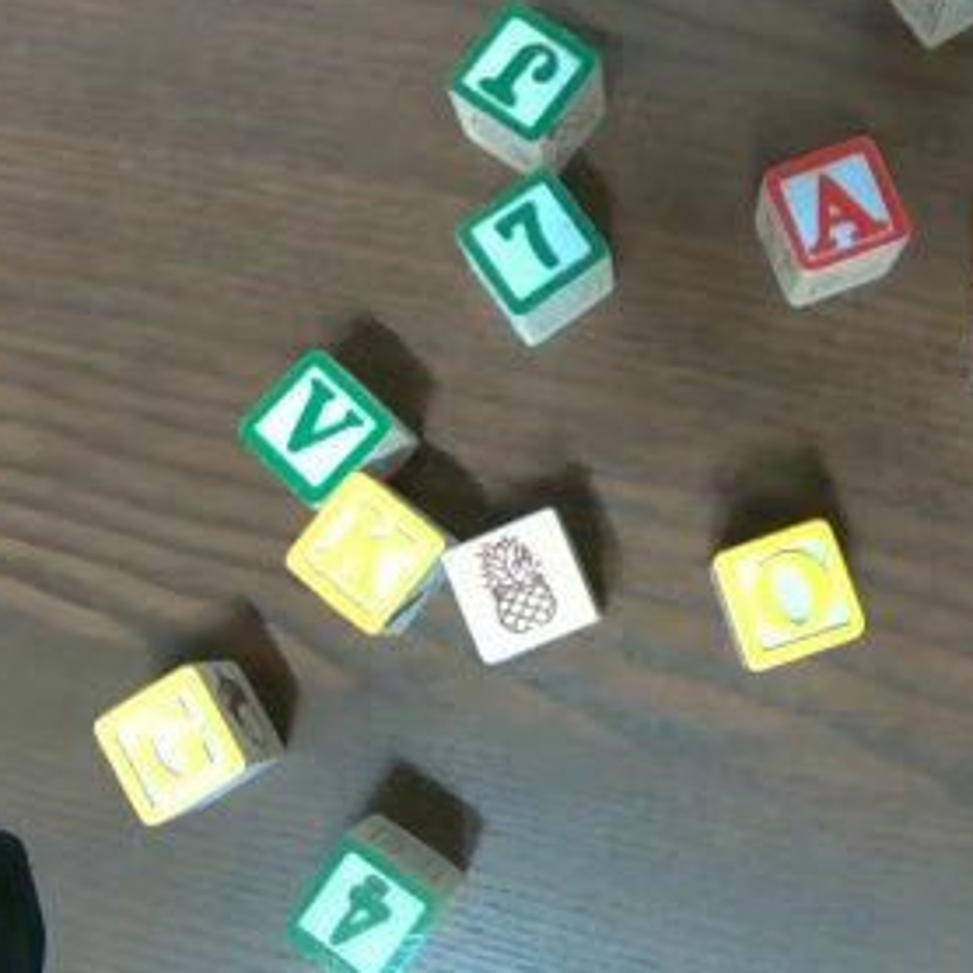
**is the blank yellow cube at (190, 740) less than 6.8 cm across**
Yes.

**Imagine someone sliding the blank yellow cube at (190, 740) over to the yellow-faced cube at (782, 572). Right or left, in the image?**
right

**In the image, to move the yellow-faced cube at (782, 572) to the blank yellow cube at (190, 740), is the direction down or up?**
down

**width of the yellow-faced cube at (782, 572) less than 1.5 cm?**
No.

